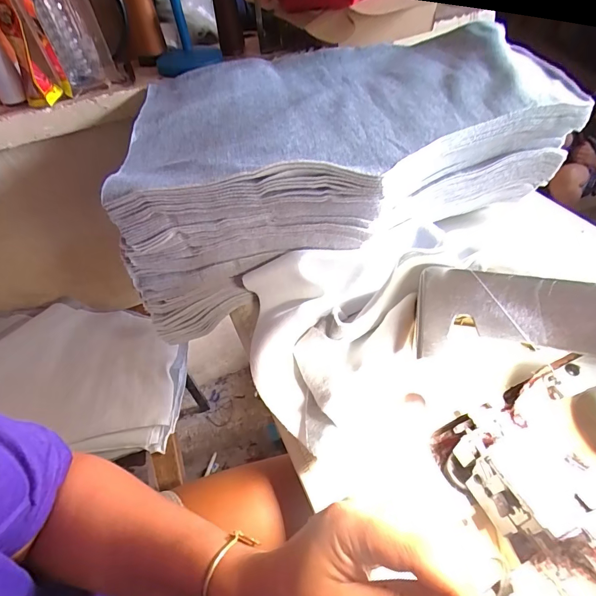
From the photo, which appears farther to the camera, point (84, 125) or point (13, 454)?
point (84, 125)

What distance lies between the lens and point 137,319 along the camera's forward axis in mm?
804

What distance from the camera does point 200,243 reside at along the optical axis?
0.42 m

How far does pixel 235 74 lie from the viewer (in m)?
0.61

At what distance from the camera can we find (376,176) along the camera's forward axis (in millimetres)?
361

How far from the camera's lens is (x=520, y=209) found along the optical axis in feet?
1.85

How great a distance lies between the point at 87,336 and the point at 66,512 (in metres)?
0.57

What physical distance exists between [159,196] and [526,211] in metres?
0.52

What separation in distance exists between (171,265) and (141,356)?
1.194ft

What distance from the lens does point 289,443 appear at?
0.38m

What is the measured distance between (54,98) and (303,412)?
0.59 m

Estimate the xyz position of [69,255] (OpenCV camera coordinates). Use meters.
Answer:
(-0.445, -0.084, 0.740)

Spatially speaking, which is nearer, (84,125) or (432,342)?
(432,342)

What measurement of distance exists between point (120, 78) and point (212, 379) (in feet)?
2.91

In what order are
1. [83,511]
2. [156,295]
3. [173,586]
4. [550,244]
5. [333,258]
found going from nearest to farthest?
[173,586], [83,511], [333,258], [156,295], [550,244]

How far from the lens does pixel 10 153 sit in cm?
57.6

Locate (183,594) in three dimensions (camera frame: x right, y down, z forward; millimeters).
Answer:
(-74, 190, 245)

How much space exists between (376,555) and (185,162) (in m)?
0.38

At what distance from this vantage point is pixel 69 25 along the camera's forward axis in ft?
1.70

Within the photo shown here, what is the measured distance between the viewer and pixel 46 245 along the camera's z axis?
715mm

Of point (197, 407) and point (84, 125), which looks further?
point (197, 407)

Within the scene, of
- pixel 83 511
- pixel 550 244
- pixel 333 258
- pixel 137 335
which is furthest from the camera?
pixel 137 335

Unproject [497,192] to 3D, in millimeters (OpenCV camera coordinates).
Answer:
(277, -147, 519)
